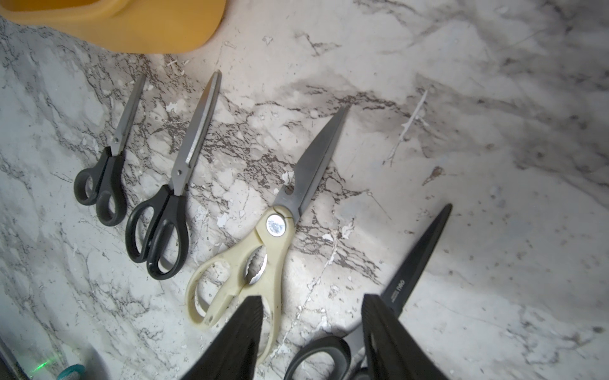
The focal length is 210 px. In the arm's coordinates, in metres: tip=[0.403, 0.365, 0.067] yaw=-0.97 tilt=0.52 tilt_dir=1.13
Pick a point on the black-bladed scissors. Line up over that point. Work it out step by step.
Black-bladed scissors: pixel (414, 266)
Spot straight below the gripper: (327, 267)
Offset right in the image ~ 0.053 m
Offset up in the image ~ 0.007 m
Image right, in the arm's axes = (cos(yaw), sin(yaw)) = (cos(-0.97), sin(-0.97)) = (0.565, -0.825)
Image up, in the arm's axes = (-sin(yaw), cos(yaw)) = (0.825, 0.565)
Move = offset right * image right + offset up * image up = 0.053 * (0.565, -0.825) + 0.007 * (0.825, 0.565) = (0.036, -0.040) m
Target = tip + move = (0.403, 0.365) + (0.036, -0.040) = (0.439, 0.325) m
Distance to move = sqrt(0.036**2 + (-0.040)**2) = 0.054 m
Already lined up (within 0.02 m)? 0.054 >= 0.02, so no
